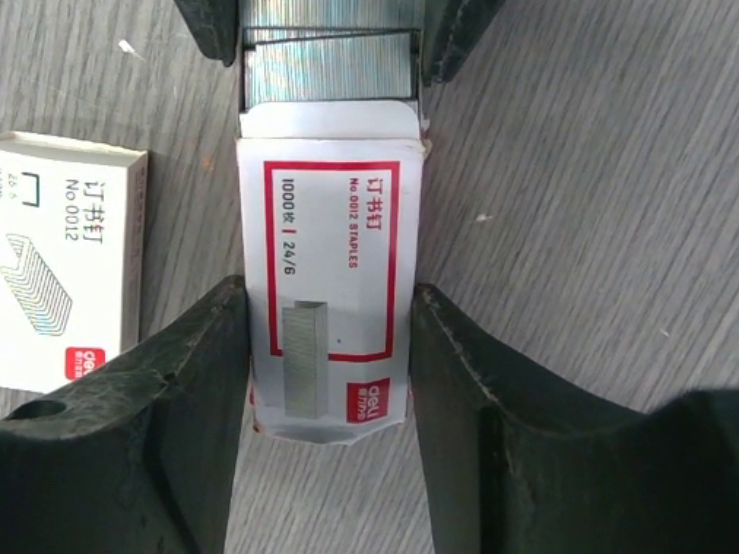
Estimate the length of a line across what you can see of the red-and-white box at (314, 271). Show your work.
Physical size ≈ 3.5 cm
Endpoints: (246, 271), (414, 271)
Apparent size = 414 - 246 = 168 px
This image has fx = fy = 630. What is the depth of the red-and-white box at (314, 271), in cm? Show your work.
Depth = focal length × physical size / apparent size = 630 × 3.5 / 168 = 13.1 cm
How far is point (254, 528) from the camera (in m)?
0.176
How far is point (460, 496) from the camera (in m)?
0.080
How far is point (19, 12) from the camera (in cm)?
13.0
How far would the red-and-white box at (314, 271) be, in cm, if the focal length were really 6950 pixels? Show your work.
Depth = focal length × physical size / apparent size = 6950 × 3.5 / 168 = 144.8 cm
